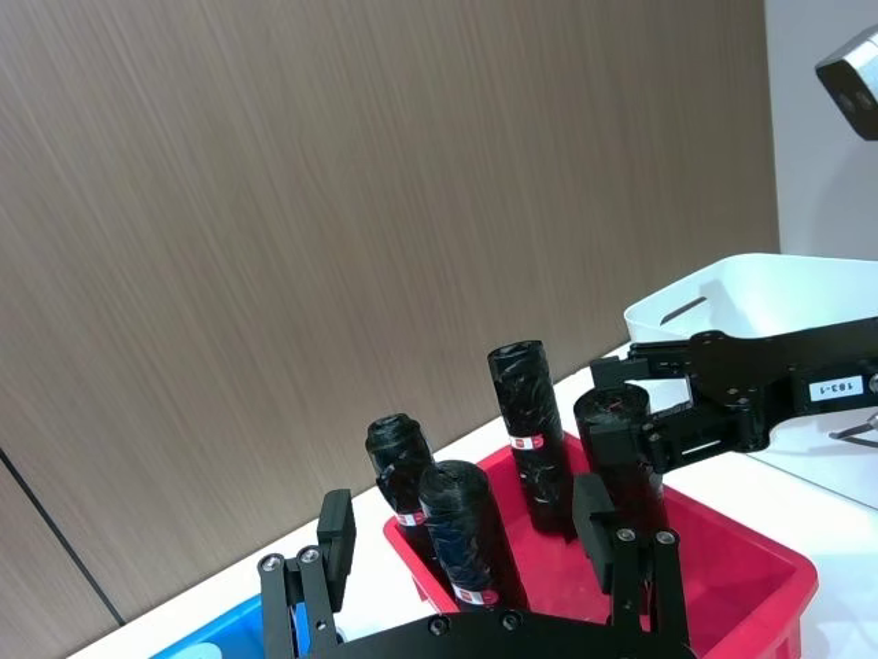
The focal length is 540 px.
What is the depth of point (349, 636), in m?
0.431
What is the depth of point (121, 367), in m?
0.473
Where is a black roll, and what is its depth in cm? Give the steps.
Location: (464, 525)
Opposite edges: (436, 550), (502, 528)
Size in the image = sqrt((502 - 436)^2 + (550 - 528)^2) = 70 px
True size: about 3.9 cm
Distance = focal length * true size / size in the image = 540 * 3.9 / 70 = 30.1 cm
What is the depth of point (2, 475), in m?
0.446
